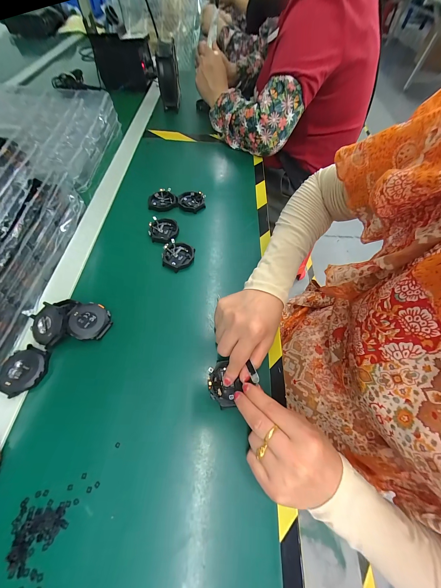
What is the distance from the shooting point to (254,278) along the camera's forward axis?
28.8 cm

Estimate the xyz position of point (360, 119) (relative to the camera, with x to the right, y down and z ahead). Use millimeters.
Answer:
(364, -454, 557)

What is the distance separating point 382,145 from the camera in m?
0.195

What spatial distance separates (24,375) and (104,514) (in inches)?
6.67

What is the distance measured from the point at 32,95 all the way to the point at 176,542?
0.865m

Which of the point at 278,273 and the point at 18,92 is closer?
the point at 278,273

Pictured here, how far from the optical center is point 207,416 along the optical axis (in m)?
0.246

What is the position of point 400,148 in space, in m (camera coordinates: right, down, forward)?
(0.155, -0.125, 0.185)

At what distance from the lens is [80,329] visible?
27.1 cm

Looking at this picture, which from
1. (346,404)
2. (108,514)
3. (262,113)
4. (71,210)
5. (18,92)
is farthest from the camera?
(18,92)

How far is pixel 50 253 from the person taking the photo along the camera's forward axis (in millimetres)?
338

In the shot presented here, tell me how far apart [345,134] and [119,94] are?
2.252ft

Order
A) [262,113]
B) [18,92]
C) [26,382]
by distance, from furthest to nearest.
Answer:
[18,92] > [262,113] > [26,382]

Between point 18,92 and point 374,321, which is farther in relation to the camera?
point 18,92

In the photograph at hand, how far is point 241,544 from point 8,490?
8.90 inches

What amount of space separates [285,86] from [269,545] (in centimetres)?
67.9

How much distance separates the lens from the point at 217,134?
1.769ft

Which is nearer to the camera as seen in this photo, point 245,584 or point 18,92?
point 245,584

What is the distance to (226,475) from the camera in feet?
0.713

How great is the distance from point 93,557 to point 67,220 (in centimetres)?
42.1

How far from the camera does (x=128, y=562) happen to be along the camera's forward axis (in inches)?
7.31

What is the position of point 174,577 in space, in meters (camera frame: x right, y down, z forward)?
(-0.039, 0.241, 0.182)

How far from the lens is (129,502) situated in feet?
0.670
